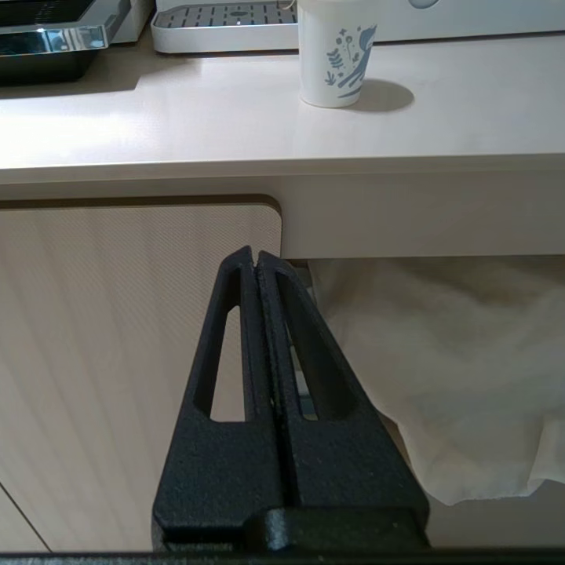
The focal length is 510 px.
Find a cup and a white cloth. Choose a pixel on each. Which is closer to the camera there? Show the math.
Cup: at (337, 26), depth: about 39.7 cm
White cloth: at (529, 358), depth: about 69.1 cm
Compare the depths: 39.7 < 69.1
Closer: cup
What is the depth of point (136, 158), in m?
0.400
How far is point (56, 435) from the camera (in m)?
0.668
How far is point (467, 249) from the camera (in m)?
0.451
